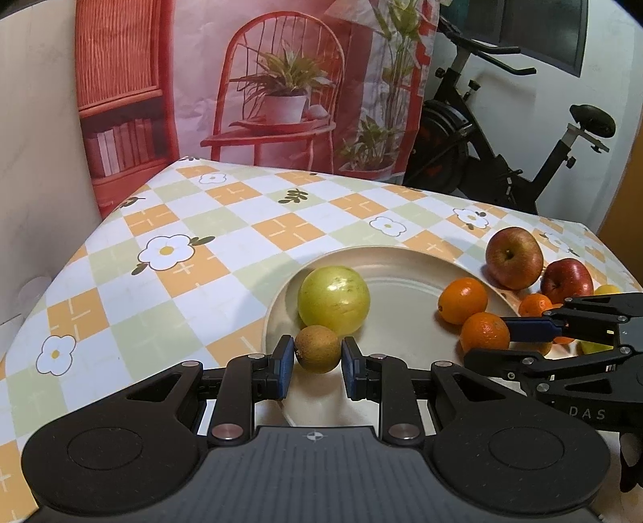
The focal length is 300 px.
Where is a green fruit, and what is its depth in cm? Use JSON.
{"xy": [333, 298], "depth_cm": 17.6}
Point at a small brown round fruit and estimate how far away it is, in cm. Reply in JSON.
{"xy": [318, 345], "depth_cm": 13.9}
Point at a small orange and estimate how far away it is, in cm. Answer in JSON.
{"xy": [463, 298], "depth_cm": 20.1}
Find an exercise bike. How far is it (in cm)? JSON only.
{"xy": [441, 164], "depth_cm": 125.0}
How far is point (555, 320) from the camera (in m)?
0.16
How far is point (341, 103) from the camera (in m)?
0.86
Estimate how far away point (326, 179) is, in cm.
42.5
